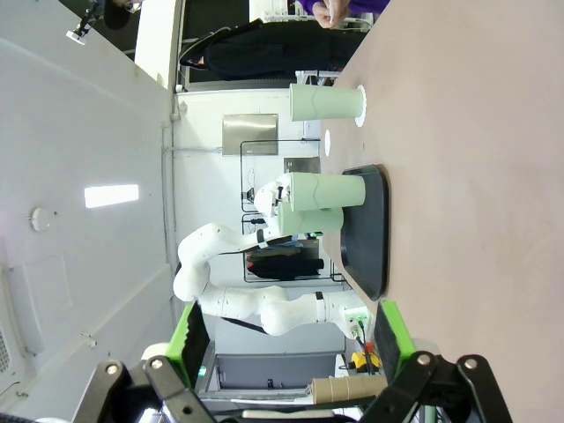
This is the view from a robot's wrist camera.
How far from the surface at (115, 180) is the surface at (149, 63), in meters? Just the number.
1.80
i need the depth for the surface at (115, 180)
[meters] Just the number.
2.80
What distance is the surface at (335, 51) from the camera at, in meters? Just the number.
2.19
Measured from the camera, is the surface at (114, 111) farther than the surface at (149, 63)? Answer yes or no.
no
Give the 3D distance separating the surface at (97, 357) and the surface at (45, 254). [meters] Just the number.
1.09
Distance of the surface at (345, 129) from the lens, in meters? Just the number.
0.83
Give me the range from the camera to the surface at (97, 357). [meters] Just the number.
2.25
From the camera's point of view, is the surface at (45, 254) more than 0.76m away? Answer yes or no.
yes
